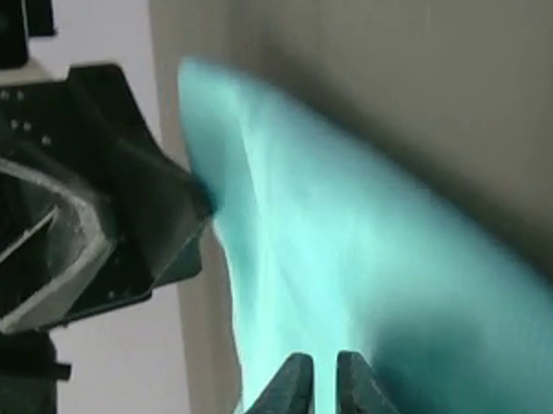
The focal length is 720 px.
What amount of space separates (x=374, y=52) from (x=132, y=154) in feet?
0.41

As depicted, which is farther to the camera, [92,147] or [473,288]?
[92,147]

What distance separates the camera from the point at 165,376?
820 millimetres

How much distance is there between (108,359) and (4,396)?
0.44 metres

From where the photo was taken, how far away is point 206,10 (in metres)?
0.37

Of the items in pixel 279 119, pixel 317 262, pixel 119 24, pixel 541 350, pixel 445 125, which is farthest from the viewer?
pixel 119 24

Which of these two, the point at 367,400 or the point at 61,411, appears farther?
the point at 61,411

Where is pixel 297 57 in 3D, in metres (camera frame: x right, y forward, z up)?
(0.007, 0.225, 0.045)

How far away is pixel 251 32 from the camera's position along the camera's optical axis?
278 millimetres

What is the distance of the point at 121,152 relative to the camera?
0.899ft

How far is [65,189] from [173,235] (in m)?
0.04

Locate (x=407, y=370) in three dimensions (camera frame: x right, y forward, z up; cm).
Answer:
(2.6, 13.9, -3.2)

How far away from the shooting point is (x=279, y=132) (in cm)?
19.4

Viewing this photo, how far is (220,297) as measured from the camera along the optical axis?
1.429ft

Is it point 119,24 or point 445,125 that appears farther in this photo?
point 119,24

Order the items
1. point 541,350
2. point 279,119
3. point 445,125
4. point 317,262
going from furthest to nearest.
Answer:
1. point 279,119
2. point 317,262
3. point 445,125
4. point 541,350

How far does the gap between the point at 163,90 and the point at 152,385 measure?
0.36 m

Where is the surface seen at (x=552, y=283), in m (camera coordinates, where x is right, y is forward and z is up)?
(0.042, 0.106, -0.012)

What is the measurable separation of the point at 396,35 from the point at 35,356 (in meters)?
0.29

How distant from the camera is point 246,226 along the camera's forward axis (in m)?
0.23

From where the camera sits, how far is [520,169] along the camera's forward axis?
0.364 feet

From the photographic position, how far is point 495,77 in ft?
0.38

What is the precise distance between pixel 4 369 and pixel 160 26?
0.31 m
